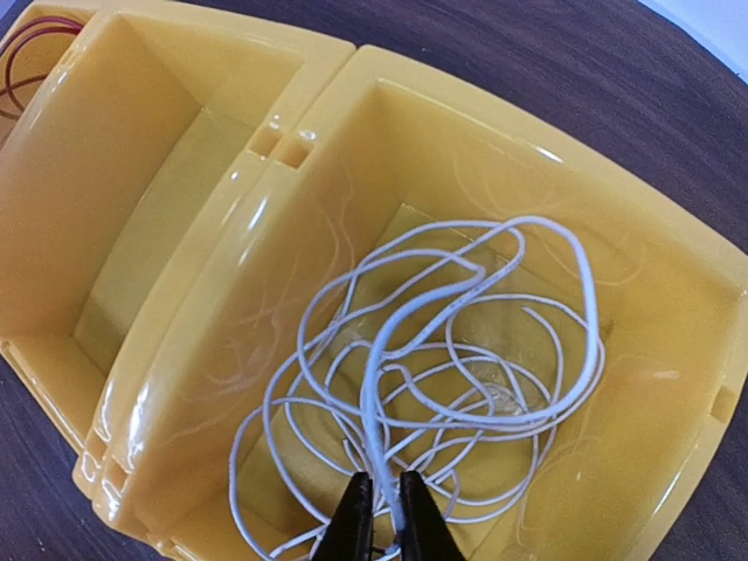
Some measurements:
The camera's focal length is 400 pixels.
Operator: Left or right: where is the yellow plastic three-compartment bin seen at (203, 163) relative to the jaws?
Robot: Should be left.
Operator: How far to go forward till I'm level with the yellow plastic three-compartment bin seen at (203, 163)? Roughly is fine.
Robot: Around 12 cm forward.
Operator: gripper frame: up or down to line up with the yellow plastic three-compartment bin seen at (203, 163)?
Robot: The gripper should go up.
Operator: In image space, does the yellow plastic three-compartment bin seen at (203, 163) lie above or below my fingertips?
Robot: The yellow plastic three-compartment bin seen at (203, 163) appears above the fingertips in the image.
